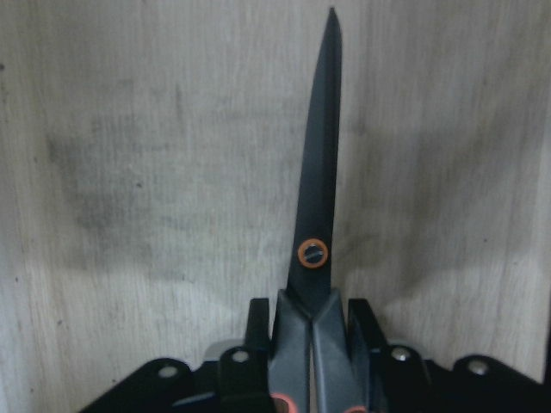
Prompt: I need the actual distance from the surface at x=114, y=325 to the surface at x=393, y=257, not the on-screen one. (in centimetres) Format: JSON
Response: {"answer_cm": 11.9}

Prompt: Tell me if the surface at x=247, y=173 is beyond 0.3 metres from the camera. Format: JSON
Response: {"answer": false}

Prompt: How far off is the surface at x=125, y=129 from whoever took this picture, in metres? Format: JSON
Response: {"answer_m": 0.152}

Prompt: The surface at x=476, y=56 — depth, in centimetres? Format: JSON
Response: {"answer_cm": 15.0}

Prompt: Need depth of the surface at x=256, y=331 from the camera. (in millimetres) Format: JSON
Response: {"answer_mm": 130}

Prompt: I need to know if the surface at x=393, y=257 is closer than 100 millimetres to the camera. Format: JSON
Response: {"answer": false}

